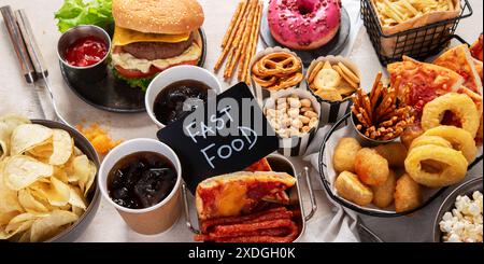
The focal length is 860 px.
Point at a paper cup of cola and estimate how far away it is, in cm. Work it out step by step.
Pixel: (143, 184)
Opposite edges: (126, 141), (161, 231)
Span in the image = √((161 - 126)² + (231 - 141)²) = 97 px
Physical span ≈ 10.6 cm
Distance from the camera = focal length × physical span / span in the image = 860 × 10.6 / 97 = 94.0 cm
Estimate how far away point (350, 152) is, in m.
0.978
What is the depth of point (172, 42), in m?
1.111
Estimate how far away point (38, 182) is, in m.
0.946
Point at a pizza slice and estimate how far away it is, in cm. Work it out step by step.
Pixel: (238, 192)
Opposite edges: (196, 204), (294, 178)
Span in the image = √((294 - 196)² + (204 - 178)²) = 101 px
Physical span ≈ 11.0 cm
Distance from the camera = focal length × physical span / span in the image = 860 × 11.0 / 101 = 93.7 cm
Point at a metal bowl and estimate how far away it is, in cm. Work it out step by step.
Pixel: (93, 193)
Opposite edges: (73, 128), (81, 234)
Span in the image = √((81 - 73)² + (234 - 128)²) = 106 px
Physical span ≈ 11.8 cm
Distance from the camera = focal length × physical span / span in the image = 860 × 11.8 / 106 = 95.7 cm
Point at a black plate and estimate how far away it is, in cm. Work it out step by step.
Pixel: (113, 88)
Opposite edges: (79, 96), (202, 66)
Span in the image = √((202 - 79)² + (96 - 66)²) = 127 px
Physical span ≈ 16.7 cm
Distance from the camera = focal length × physical span / span in the image = 860 × 16.7 / 127 = 113.1 cm
